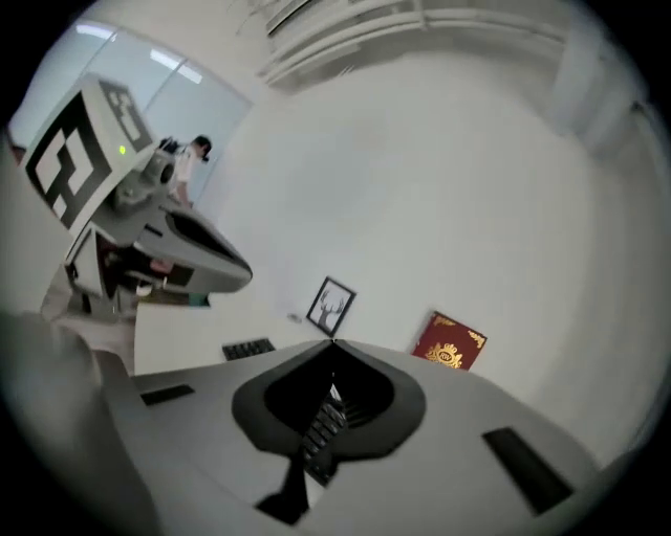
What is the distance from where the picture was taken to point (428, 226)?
0.494 meters

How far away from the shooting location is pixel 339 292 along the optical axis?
62.0cm

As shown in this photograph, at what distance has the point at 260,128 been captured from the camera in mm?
1395

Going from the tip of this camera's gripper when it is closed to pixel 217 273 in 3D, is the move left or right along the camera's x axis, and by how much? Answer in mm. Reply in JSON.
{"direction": "left", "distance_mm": 77}

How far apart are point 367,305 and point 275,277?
529 millimetres

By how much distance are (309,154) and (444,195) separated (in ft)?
2.623

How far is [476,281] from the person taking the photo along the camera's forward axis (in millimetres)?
396

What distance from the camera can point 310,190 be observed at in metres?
0.800

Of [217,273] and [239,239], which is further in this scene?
[239,239]

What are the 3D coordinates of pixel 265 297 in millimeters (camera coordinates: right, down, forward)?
(-404, 188, 853)

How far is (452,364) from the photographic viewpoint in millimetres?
353

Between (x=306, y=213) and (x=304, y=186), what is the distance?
0.586ft

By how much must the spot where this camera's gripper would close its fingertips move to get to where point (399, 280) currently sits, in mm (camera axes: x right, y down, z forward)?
(227, -1, 416)

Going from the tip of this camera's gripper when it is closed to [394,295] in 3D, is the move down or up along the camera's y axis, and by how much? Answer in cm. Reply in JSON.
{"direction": "down", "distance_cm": 5.4}

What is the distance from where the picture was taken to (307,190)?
81.2 centimetres

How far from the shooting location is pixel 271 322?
1.697 ft

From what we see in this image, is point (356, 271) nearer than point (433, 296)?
No

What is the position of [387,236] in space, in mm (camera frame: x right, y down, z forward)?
(189, -108, 566)

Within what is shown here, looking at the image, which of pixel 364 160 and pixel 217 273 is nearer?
pixel 217 273

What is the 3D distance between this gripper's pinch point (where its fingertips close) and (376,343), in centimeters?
50.2

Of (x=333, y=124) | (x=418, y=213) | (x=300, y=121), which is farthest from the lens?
(x=300, y=121)

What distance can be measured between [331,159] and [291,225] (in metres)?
0.420

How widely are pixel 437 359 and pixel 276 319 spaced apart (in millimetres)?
557

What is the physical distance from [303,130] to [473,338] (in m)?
1.496

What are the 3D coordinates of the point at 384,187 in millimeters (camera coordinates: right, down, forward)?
(196, -315, 594)

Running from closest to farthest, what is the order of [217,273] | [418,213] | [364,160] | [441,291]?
[217,273], [441,291], [418,213], [364,160]

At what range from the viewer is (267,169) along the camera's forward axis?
3.567ft
